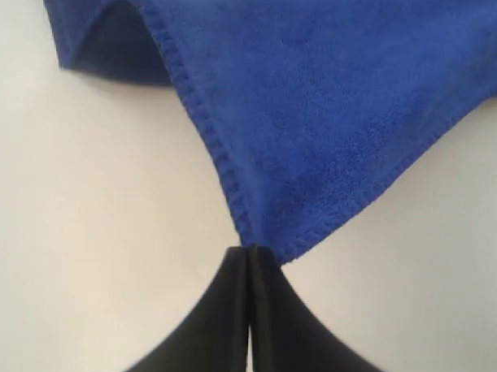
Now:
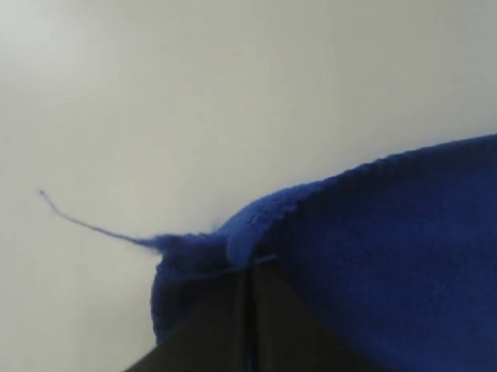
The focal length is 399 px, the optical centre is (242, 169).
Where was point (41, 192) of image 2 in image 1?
out of view
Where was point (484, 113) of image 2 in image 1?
out of view
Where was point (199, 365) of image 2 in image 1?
on the gripper
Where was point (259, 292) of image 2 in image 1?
on the gripper
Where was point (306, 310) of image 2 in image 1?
on the gripper
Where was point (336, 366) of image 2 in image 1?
on the gripper
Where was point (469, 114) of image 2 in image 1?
out of view
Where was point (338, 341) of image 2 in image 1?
on the gripper
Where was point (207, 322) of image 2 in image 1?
on the gripper
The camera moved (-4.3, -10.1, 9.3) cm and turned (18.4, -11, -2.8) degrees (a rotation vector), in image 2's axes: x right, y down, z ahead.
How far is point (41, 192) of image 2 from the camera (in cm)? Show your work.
Same point in image 1: out of view, so can't triangulate
Estimated depth ≈ 13.4 cm
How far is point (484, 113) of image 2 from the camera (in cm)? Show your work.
Same point in image 1: out of view, so can't triangulate
Estimated depth ≈ 13.2 cm
